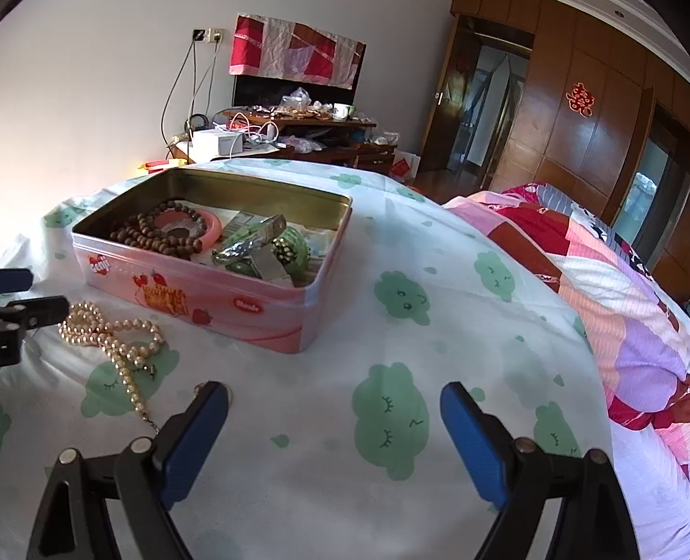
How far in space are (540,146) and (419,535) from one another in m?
3.115

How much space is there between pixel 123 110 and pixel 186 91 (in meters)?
0.338

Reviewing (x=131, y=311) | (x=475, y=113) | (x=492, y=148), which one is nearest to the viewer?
(x=131, y=311)

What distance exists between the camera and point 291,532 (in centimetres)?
8.4

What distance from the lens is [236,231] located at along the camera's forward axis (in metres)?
0.256

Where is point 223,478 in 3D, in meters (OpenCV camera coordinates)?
(-0.052, 0.086, 0.097)

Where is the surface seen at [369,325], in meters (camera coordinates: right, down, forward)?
(0.016, 0.030, 0.192)

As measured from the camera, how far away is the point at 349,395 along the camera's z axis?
148 millimetres

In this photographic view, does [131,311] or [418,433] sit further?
[131,311]

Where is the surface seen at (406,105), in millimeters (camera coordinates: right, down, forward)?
(589, -1662, 2361)

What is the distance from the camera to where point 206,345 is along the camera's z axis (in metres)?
0.153

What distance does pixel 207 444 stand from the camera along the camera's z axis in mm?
78

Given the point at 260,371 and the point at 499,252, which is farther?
the point at 499,252

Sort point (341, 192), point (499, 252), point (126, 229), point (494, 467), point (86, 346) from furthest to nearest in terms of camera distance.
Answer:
point (341, 192) > point (499, 252) > point (126, 229) > point (86, 346) > point (494, 467)

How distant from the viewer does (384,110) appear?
219.2 cm

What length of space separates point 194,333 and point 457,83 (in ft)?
12.317

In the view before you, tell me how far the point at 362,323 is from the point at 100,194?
1.153 feet

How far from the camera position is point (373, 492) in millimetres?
104

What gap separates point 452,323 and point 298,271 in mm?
122

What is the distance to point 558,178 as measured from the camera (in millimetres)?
2125

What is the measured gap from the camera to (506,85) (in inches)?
130.98

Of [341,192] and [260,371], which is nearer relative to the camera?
[260,371]

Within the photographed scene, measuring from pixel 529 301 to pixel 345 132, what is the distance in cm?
175.2
